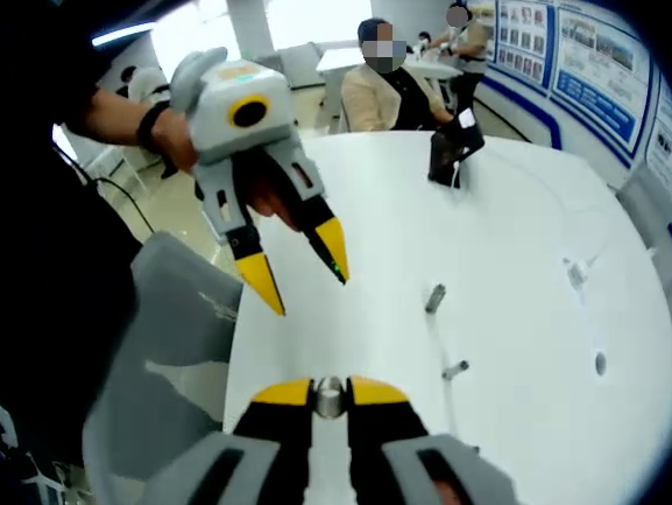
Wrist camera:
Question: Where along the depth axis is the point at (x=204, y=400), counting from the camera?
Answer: Approximately 26.9 cm.

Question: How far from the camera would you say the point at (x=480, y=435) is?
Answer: Approximately 19.1 cm.

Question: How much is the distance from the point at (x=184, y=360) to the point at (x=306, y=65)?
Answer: Approximately 451.3 cm.

